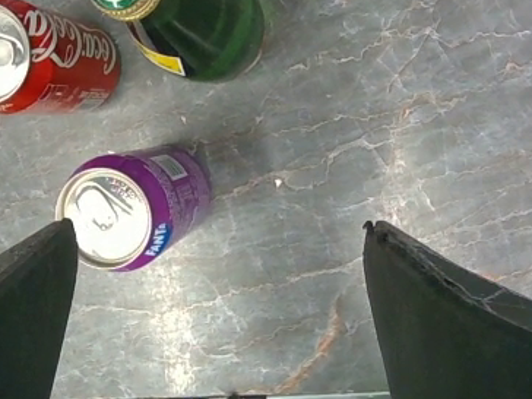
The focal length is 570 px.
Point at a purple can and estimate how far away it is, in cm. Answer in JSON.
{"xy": [132, 203], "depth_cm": 29.3}
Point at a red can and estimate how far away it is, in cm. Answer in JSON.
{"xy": [15, 57], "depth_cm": 29.9}
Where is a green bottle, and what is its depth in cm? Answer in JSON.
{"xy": [193, 16], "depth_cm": 25.5}
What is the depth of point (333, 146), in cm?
38.1
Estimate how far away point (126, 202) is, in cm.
29.4
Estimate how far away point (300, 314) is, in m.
0.398
